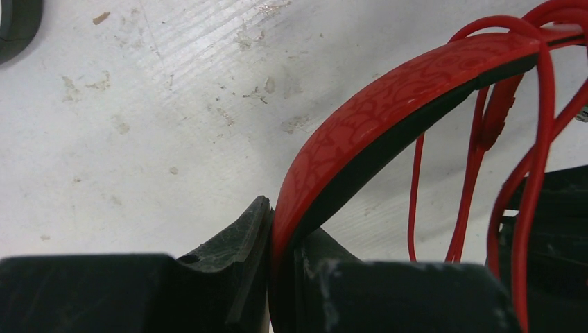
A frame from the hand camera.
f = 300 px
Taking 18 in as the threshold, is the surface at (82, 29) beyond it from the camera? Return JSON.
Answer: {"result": false}
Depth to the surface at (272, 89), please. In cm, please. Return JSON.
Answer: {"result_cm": 20.8}
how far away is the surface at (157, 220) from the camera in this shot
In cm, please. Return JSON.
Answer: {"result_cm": 25.3}
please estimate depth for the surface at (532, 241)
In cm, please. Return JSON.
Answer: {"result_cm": 8.4}
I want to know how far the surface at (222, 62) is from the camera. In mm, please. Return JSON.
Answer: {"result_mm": 199}
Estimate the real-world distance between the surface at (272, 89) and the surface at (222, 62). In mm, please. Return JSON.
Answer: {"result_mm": 37}
